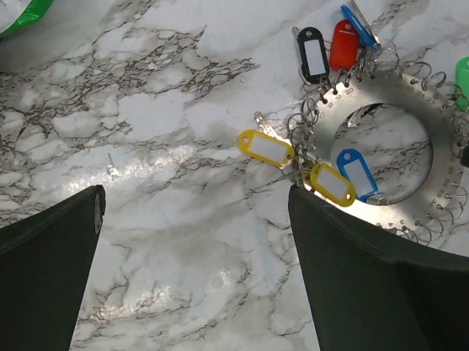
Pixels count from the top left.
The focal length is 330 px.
Q: Trimming the picture strip by strip from its bottom, does the red tag seen at (344, 45) survive longer than the yellow tag seen at (254, 144)?
A: yes
Q: Seen from the wrist camera, if the yellow tag seen at (254, 144) were carried over to a box held by the gripper, which way would the yellow tag seen at (254, 144) move, left or right?
A: left
Q: To carry the red tag seen at (344, 45) over to the yellow tag seen at (254, 144), should the arm head toward the left side of the frame?
A: yes
Q: Is less or more of the round metal plate seen at (387, 87) found on the photo's left half than on its right half?
A: less
